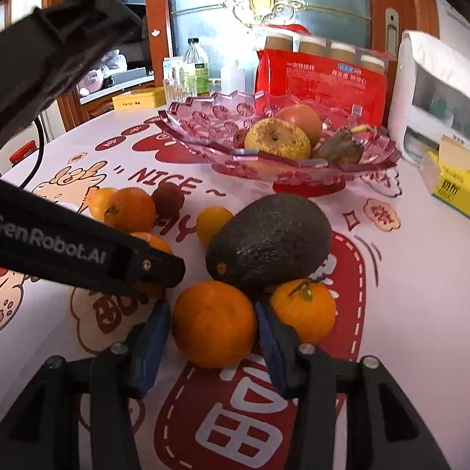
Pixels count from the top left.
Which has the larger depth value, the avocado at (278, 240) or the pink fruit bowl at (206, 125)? The pink fruit bowl is further.
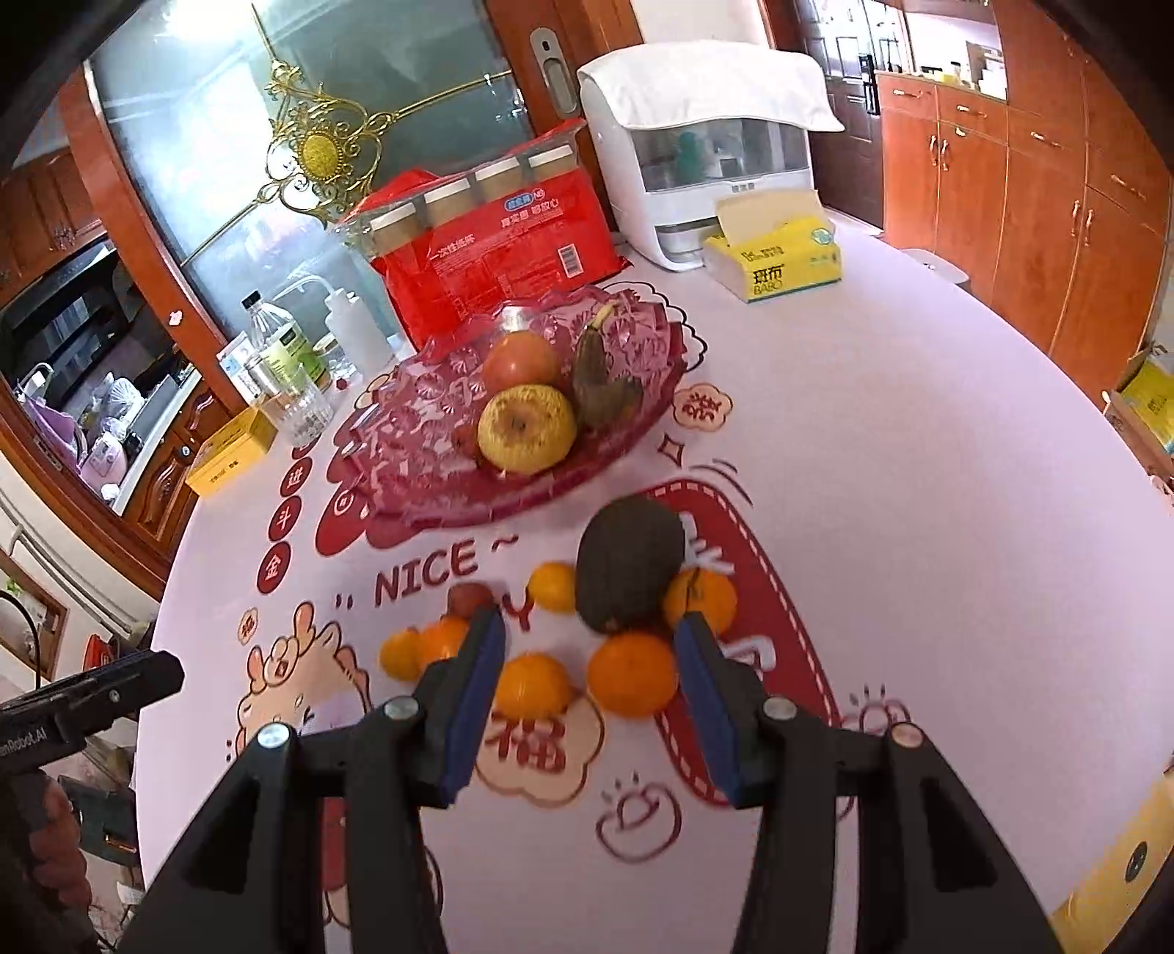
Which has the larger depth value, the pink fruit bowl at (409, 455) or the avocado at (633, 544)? The pink fruit bowl is further.
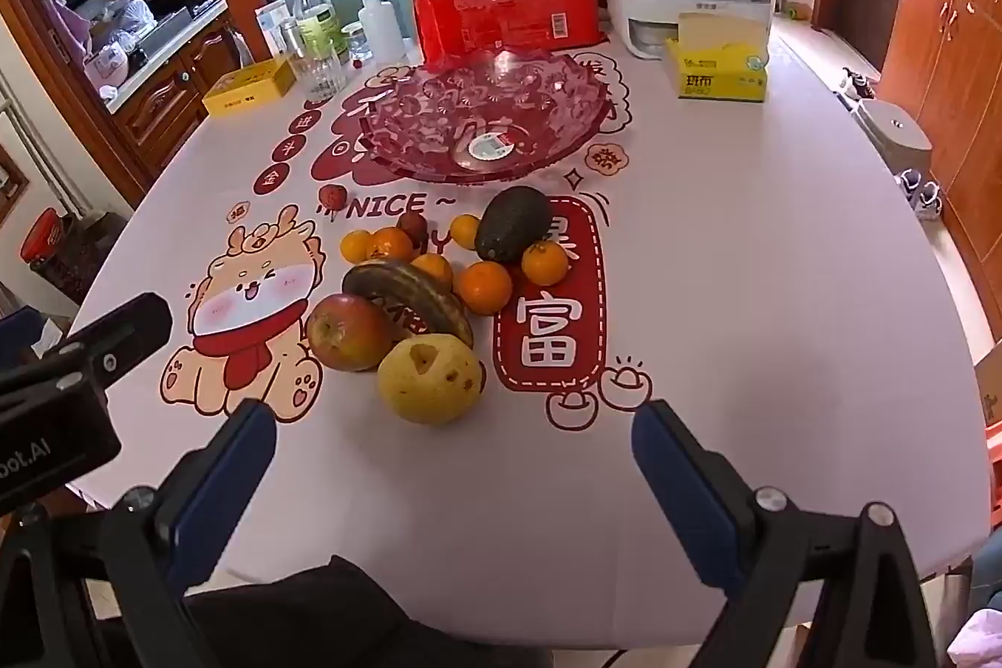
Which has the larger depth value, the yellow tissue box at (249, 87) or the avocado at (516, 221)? The yellow tissue box is further.
